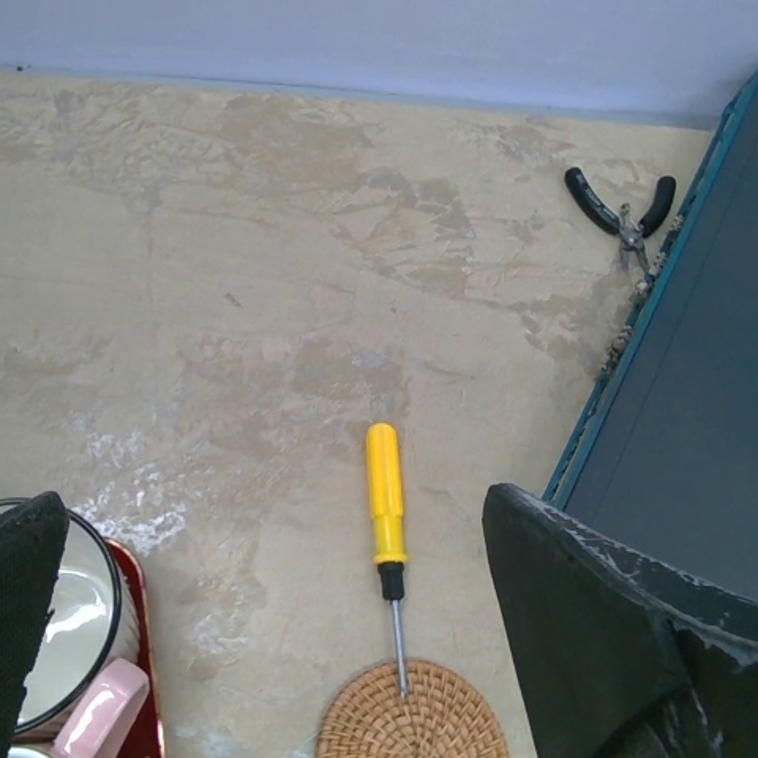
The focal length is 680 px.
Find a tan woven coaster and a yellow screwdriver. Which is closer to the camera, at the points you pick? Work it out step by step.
Tan woven coaster: at (436, 725), depth: about 34.1 cm
Yellow screwdriver: at (381, 438), depth: about 39.2 cm
Compare the depths: 34.1 < 39.2
Closer: tan woven coaster
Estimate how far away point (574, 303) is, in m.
0.46
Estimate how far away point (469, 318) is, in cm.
45.1
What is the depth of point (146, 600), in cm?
34.1
